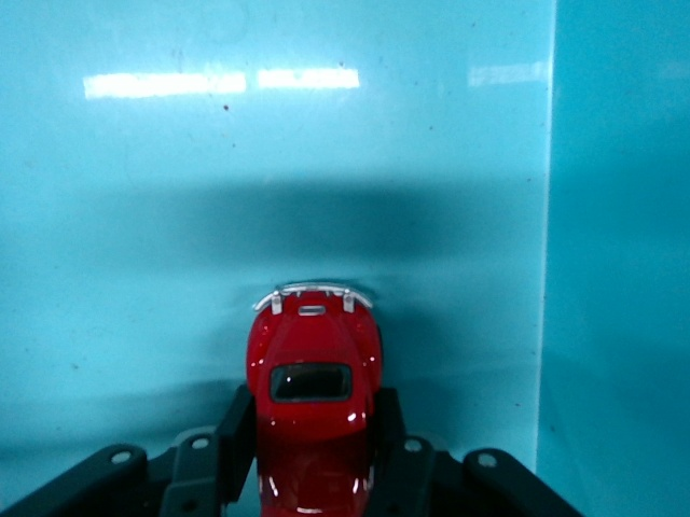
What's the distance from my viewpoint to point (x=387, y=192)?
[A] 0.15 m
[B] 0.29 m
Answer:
[A] 0.15 m
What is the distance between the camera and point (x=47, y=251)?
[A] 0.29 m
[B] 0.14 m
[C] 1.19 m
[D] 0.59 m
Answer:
[B] 0.14 m
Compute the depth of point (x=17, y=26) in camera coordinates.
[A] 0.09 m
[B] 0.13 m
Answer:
[B] 0.13 m
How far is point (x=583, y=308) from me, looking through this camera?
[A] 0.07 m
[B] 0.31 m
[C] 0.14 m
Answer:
[C] 0.14 m
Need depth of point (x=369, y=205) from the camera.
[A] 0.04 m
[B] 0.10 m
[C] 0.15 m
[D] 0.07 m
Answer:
[C] 0.15 m
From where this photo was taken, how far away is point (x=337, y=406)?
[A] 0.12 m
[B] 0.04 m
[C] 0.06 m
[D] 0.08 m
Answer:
[A] 0.12 m
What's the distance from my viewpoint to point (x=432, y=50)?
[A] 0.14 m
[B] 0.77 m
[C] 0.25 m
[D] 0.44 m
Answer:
[A] 0.14 m
